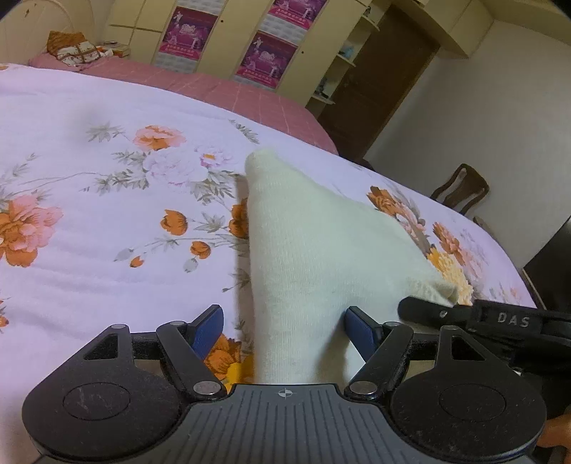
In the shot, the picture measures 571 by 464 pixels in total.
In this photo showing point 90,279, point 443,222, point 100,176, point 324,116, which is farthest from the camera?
point 324,116

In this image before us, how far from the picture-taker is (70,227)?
0.440 feet

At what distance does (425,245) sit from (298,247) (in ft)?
0.980

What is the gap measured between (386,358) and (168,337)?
0.248ft

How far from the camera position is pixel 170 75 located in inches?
49.29

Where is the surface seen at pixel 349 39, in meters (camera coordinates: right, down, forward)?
(0.604, -2.084, 2.000)

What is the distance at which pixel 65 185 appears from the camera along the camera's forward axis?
149mm

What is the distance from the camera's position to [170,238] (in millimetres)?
174

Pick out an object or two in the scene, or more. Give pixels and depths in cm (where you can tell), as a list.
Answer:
- flowered bedspread (89, 221): 14.6 cm
- pink quilt (213, 85): 128.4 cm
- cream sock (296, 243): 16.0 cm
- wooden chair (462, 191): 196.0 cm
- patterned pillow (75, 50)

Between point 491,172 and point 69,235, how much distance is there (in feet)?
8.477

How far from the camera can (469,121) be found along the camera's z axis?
195.5cm

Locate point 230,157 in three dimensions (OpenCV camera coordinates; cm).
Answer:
(-6.6, -10.2, 28.1)

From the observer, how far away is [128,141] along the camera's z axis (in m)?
0.217

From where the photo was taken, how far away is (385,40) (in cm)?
208.5

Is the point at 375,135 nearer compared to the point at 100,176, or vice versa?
the point at 100,176

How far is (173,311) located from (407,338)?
0.123 metres

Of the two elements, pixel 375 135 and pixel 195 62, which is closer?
pixel 195 62

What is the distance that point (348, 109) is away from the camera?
2690 millimetres
